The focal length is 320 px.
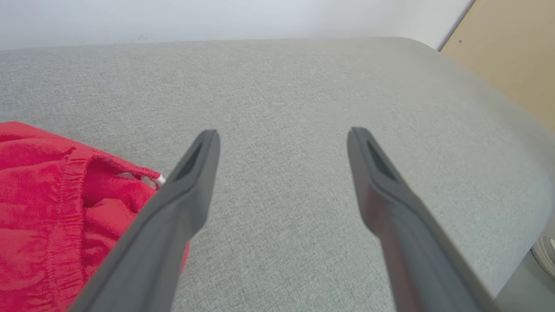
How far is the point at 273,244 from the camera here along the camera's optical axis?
28.6 centimetres

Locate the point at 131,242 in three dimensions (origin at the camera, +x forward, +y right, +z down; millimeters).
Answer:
(71, -32, 19)

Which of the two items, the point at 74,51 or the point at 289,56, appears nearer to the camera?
the point at 74,51

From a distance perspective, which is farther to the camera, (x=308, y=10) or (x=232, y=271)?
(x=308, y=10)

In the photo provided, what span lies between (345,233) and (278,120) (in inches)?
6.40

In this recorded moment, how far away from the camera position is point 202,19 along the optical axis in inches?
28.84

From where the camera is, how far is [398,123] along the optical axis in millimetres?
481

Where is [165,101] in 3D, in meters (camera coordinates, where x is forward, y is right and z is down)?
(0.369, -0.128, -0.063)

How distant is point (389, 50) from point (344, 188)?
0.433 m

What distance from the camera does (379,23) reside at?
1.004 metres

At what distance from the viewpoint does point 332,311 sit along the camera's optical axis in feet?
0.858

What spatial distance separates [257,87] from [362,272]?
271 millimetres

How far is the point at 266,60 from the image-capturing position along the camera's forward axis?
0.511m

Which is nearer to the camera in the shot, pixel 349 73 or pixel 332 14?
pixel 349 73

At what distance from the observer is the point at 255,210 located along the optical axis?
0.992ft

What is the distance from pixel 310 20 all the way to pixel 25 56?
676 mm

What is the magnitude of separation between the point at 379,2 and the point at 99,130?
2.925 feet

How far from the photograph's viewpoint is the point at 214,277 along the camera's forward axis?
25.1 cm

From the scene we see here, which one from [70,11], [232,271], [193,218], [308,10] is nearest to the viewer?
[193,218]

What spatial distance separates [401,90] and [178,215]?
0.544m

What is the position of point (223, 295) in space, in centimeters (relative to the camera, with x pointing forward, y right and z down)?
(24.4, -4.0, 10.5)

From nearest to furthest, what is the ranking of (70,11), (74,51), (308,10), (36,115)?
(36,115) → (74,51) → (70,11) → (308,10)

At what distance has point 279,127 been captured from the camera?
0.396 meters
